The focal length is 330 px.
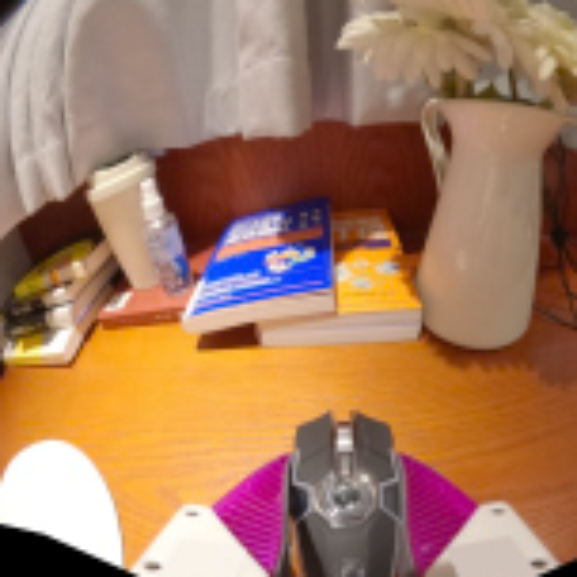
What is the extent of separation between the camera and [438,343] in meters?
0.29

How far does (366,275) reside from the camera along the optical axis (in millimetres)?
325

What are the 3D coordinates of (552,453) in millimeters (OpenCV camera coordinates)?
(198, 122, 168)

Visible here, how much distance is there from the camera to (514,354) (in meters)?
0.26

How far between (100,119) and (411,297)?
0.38 metres

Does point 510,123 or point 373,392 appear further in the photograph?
point 373,392

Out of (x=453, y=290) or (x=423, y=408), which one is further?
(x=453, y=290)

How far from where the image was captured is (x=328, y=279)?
0.29 meters

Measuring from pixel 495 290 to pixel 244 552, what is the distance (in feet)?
0.86

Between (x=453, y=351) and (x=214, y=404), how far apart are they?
0.22 meters

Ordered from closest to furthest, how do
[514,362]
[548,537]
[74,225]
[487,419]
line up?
[548,537], [487,419], [514,362], [74,225]

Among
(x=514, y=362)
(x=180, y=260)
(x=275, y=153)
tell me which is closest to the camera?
(x=514, y=362)

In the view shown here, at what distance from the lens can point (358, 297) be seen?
0.30 meters

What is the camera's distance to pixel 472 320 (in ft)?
0.84

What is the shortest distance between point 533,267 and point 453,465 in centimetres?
18.5

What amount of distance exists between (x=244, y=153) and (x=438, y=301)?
0.31 m

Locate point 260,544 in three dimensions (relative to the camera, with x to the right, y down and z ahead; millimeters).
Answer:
(-12, 73, 75)

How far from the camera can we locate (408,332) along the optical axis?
0.959 ft

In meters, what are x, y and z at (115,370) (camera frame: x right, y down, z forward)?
(-0.199, 0.084, 0.331)

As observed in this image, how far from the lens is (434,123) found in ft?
0.97

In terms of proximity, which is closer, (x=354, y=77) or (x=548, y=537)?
(x=548, y=537)

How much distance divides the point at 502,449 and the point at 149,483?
279 millimetres

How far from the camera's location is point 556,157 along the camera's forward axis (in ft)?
1.13
